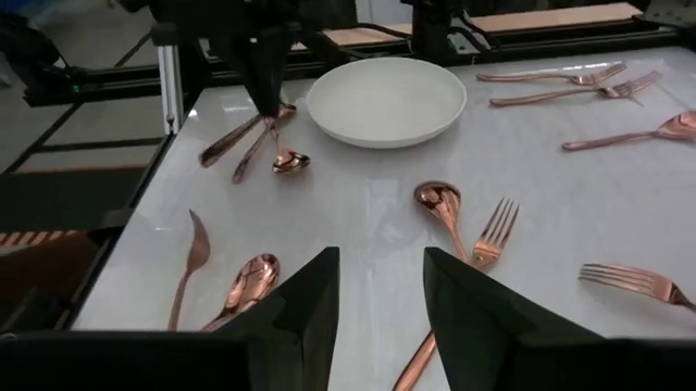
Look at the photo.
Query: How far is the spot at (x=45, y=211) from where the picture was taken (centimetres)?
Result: 157.8 cm
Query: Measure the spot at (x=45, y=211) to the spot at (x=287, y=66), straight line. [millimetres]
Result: 1674 mm
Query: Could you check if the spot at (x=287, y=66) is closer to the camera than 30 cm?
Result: nope
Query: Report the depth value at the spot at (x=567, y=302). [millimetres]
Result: 262 mm
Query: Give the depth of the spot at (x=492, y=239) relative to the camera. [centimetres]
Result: 30.6 cm
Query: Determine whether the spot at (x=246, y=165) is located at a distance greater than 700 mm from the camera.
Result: nope
